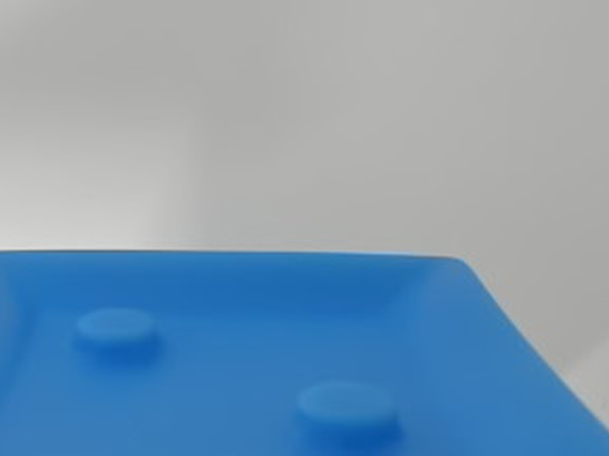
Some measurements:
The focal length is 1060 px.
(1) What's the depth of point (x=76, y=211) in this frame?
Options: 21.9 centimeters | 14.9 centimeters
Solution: 14.9 centimeters
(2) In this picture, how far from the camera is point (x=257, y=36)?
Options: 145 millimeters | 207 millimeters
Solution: 145 millimeters
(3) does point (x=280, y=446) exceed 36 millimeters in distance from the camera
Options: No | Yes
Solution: Yes
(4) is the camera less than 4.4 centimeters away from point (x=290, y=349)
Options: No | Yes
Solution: No
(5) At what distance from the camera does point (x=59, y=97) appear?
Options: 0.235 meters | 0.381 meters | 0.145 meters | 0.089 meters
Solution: 0.145 meters
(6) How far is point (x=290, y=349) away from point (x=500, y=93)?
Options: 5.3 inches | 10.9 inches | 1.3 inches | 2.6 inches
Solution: 2.6 inches
